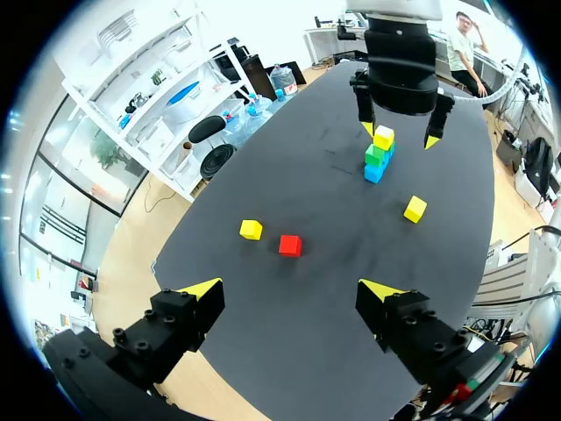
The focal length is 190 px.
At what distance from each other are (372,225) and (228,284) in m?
0.30

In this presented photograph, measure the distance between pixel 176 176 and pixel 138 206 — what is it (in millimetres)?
1487

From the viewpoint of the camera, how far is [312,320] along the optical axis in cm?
26.6

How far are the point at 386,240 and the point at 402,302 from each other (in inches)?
9.72

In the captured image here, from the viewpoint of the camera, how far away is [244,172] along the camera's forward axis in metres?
0.46

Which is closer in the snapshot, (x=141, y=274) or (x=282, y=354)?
(x=282, y=354)

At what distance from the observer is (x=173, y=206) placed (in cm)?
173.8

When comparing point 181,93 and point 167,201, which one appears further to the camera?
point 167,201

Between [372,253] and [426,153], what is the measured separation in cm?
27.6

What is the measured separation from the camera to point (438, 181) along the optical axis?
0.944 ft

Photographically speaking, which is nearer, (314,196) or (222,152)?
(314,196)

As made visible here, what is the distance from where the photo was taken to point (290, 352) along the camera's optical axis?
0.818ft

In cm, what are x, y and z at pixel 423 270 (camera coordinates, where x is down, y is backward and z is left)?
(9.4, -23.9, -22.5)

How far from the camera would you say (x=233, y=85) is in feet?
4.28

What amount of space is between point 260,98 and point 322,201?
57.34 inches

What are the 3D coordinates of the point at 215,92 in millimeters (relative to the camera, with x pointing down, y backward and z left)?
(-1168, -1383, 709)

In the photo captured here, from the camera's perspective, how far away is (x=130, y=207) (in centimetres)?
221.6

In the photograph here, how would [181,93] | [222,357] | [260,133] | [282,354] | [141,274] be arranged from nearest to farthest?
[282,354]
[222,357]
[260,133]
[181,93]
[141,274]

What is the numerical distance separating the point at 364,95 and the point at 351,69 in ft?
2.07

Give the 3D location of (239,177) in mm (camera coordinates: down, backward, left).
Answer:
(-95, -457, 127)

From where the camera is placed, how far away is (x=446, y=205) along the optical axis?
10.39 inches

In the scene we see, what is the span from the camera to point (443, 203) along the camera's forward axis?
26.8 cm

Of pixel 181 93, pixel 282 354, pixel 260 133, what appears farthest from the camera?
pixel 181 93
